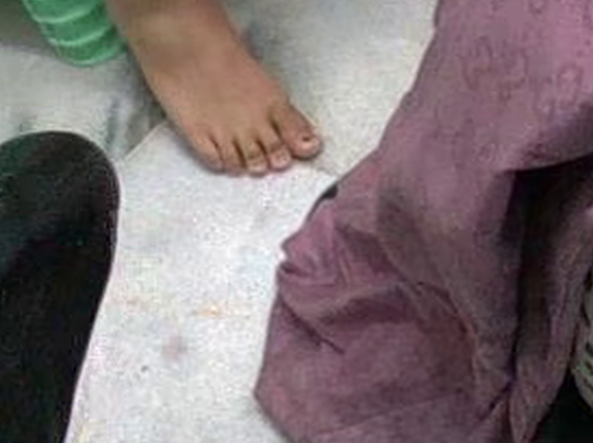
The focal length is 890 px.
**How far away does pixel (496, 235) sit from the point where this was shot in mm? No need to be exact. Return JSON.**
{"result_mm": 250}

**How much distance separates the camera from pixel (383, 363) in mm? No need to be exact. Return JSON.**
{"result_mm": 531}

**Is pixel (396, 168) or pixel (335, 437) the nearer one? Return JSON.**
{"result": "pixel (396, 168)"}

**Camera-to-pixel (1, 166) range in mm? No need to be exact. Return JSON.**
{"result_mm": 86}

**is pixel (109, 437) further away than 1300 mm from cam
Return JSON.**
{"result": false}

**depth of pixel (448, 179)
(Unit: mm) No need to be exact. Return JSON.**
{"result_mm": 247}

**Give me the direct distance from pixel (383, 363) to pixel (396, 168). (Unit: mm) No need to be exact. Return JSON.**
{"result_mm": 263}

